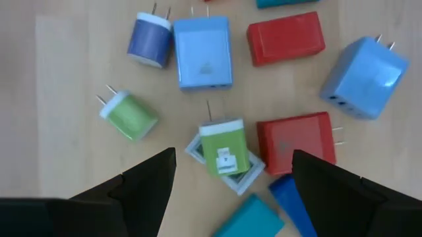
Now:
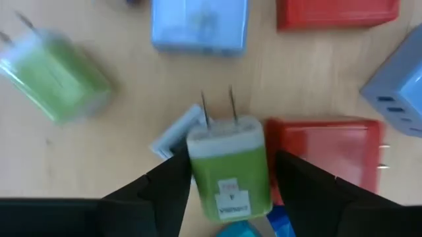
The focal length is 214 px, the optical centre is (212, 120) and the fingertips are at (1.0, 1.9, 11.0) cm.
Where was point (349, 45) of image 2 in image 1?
[303, 68]
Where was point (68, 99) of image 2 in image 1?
[136, 127]
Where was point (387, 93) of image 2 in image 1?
[331, 93]
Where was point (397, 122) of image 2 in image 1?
[348, 111]
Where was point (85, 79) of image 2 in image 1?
[144, 115]
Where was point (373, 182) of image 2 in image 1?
[333, 155]
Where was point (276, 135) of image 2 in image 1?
[261, 130]
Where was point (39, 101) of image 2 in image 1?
[121, 129]
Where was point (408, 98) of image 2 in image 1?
[341, 94]
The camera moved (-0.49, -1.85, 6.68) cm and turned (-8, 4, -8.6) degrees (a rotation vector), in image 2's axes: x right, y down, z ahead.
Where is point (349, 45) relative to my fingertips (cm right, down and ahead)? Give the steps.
Match in image 1: (303, 68)
Lens distortion: small
With the camera's turn undone = (303, 68) rotated by (8, -4, 8.6) degrees = (298, 51)
Shift in x = 298 - 349 = -51 px
Pixels from centre = 298 - 212 = 86 px
Depth = (focal length * move right - pixels from centre * move ahead) / shift = (214 * (-0.49) - 86 * 6.68) / (-51) = (-104.86 - 574.48) / (-51) = -679.34 / (-51) = 13.3 cm
Right of the camera = (x - centre x) * depth / focal length = (349 - 212) * 13.3 / 214 = 8.5 cm
Down from the camera = (y - centre y) * depth / focal length = (45 - 120) * 13.3 / 214 = -4.7 cm
Offset = (right, down, depth) - fingertips = (8.5, -4.7, 13.3) - (1.0, 1.9, 11.0) = (7.5, -6.6, 2.3) cm
Between the fingers? no
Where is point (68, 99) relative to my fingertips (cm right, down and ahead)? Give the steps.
Match in image 1: (136, 127)
Lens distortion: small
With the camera's turn undone = (136, 127) rotated by (8, -4, 8.6) degrees = (120, 84)
Shift in x = 120 - 68 = 52 px
Pixels from centre = 120 - 212 = -92 px
Depth = (focal length * move right - pixels from centre * move ahead) / shift = (214 * (-0.49) - (-92) * 6.68) / 52 = (-104.86 - (-614.56)) / 52 = 509.7 / 52 = 9.8 cm
Right of the camera = (x - centre x) * depth / focal length = (68 - 212) * 9.8 / 214 = -6.6 cm
Down from the camera = (y - centre y) * depth / focal length = (99 - 120) * 9.8 / 214 = -1.0 cm
Offset = (right, down, depth) - fingertips = (-6.6, -1.0, 9.8) - (1.0, 1.9, 11.0) = (-7.6, -2.9, -1.2) cm
Between the fingers? no
